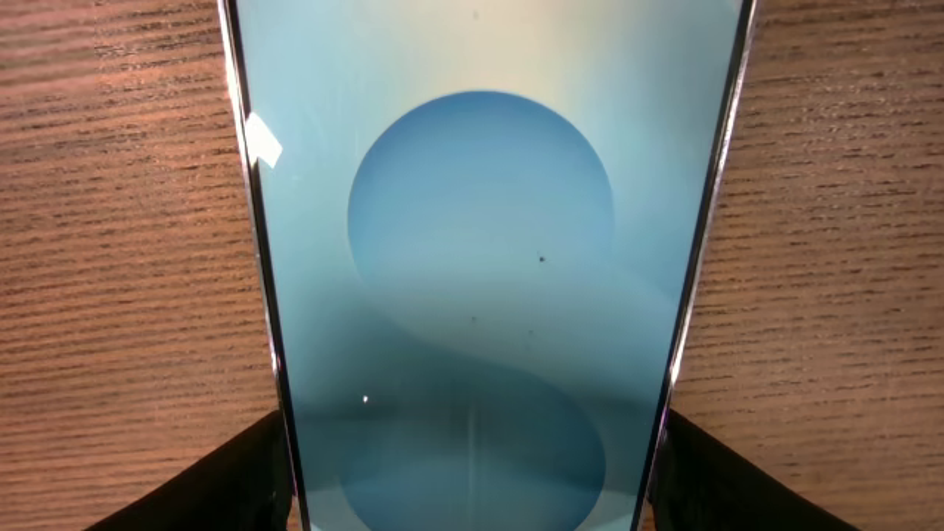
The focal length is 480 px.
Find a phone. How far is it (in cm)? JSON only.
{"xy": [483, 137], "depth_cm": 6.9}
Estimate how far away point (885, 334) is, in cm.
9.4
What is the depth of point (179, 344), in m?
0.091
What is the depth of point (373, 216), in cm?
7.2
